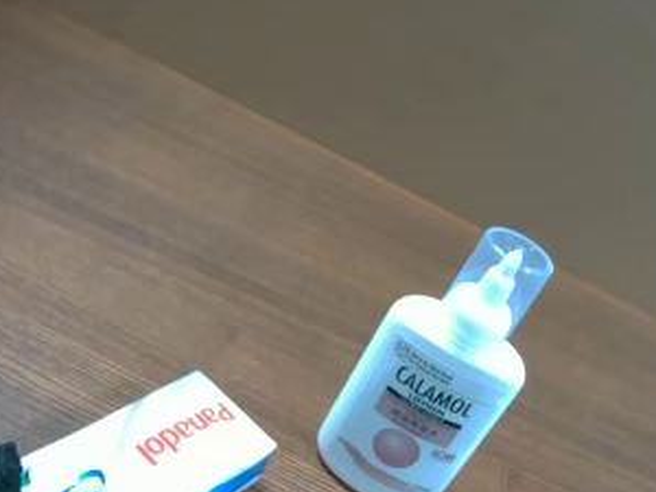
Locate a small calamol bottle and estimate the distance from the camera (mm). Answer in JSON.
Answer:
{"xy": [436, 399], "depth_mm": 288}

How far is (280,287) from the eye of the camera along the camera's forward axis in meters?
0.434

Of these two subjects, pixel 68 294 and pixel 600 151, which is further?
pixel 600 151

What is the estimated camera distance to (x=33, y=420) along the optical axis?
292 millimetres

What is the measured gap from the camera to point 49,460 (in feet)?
0.815

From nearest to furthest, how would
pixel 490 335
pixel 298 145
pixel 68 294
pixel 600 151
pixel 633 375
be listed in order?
pixel 490 335, pixel 68 294, pixel 633 375, pixel 600 151, pixel 298 145

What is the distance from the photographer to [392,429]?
30.2cm

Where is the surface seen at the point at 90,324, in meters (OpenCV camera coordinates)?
(-0.113, 0.038, 0.348)

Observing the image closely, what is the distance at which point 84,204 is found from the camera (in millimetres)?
425

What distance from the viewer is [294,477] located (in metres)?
0.319

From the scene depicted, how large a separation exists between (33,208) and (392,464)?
24.2 centimetres

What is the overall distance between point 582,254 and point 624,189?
0.229 ft

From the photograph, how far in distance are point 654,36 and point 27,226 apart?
45.3 cm

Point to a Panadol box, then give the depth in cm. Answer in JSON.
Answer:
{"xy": [141, 471], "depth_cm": 25.7}

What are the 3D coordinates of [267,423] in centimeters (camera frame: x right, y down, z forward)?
(-2.8, 8.4, 34.0)

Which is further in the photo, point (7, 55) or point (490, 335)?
point (7, 55)

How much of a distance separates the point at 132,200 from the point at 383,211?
0.211m

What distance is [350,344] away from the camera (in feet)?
1.361

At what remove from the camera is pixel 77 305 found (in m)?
0.355
